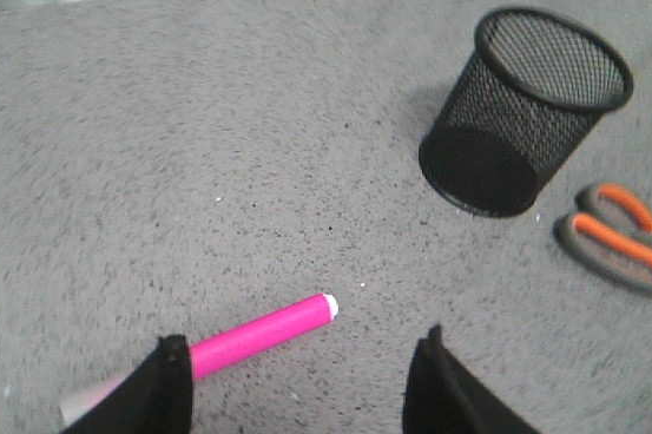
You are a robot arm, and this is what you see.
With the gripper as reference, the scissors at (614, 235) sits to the right.
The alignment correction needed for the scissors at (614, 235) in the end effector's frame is 19 cm to the right and 7 cm down.
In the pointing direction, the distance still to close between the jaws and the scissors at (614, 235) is 23 cm.
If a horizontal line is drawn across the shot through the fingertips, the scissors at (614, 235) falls above it.
